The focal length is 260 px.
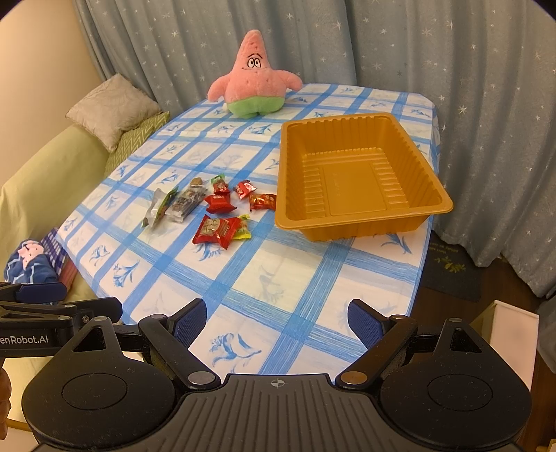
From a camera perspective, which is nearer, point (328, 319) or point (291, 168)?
point (328, 319)

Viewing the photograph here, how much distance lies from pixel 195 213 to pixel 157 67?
3.946 feet

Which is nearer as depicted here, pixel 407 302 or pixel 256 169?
pixel 407 302

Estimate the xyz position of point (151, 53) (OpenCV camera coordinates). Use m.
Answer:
(-0.669, -1.002, 1.002)

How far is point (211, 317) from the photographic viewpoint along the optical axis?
0.306 metres

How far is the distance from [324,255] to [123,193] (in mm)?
514

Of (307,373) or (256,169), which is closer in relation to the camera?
(307,373)

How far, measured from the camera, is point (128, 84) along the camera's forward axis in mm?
1189

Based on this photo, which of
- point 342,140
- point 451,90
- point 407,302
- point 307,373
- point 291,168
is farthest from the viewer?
point 451,90

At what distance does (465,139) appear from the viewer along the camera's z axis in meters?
0.706

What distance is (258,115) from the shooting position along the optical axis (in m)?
0.663

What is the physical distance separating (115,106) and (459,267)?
1.980 m

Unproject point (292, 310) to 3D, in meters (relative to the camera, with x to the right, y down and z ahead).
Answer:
(0.018, 0.080, 0.292)

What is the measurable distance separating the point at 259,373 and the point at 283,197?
0.210 m

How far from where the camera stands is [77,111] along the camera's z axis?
39.38 inches

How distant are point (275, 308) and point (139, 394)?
257 millimetres

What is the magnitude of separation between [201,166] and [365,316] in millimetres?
528

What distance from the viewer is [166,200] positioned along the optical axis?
460 mm

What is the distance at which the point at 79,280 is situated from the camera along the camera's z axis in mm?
901

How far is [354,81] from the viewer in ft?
2.399

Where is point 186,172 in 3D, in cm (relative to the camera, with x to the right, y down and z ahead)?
(-20.3, -15.4, 54.9)

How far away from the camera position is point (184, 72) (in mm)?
1037

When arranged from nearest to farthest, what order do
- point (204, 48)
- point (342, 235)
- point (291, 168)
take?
point (342, 235) < point (291, 168) < point (204, 48)
